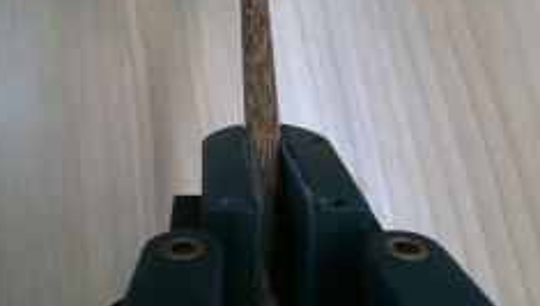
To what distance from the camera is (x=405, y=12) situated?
218mm

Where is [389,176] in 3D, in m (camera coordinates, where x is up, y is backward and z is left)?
(-0.009, -0.201, -0.046)

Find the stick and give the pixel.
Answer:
(256,37)

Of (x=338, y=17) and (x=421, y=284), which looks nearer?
(x=421, y=284)

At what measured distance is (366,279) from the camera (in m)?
0.073

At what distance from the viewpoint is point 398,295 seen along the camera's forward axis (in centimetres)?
6.5

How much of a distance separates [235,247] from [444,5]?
18.1cm

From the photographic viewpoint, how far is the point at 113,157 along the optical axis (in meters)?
0.188

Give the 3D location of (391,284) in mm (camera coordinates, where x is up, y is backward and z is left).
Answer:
(-17, -67, -16)

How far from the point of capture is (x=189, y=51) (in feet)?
0.663

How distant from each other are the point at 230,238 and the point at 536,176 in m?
0.172

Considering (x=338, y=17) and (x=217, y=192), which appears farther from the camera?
(x=338, y=17)

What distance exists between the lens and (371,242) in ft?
0.251

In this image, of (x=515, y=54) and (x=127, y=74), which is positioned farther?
(x=515, y=54)

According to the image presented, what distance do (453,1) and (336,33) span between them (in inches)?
2.15

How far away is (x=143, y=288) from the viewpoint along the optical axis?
6.3 centimetres

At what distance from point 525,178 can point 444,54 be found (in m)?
0.059

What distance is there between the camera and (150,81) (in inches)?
7.75
